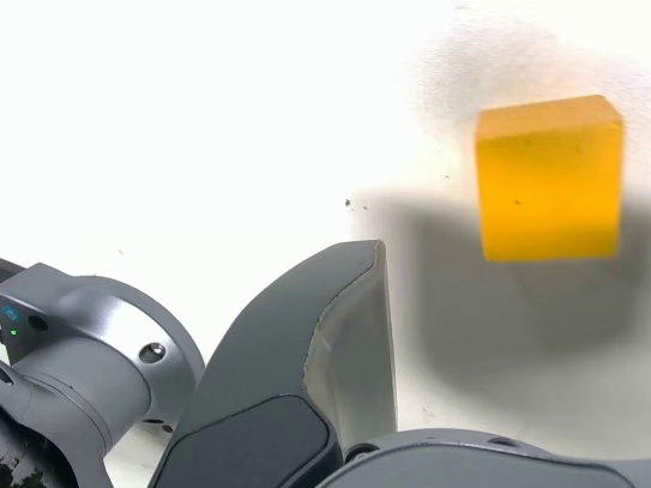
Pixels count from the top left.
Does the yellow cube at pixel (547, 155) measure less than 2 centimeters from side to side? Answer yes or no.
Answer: no
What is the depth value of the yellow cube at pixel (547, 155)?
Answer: Close to 13 centimeters.
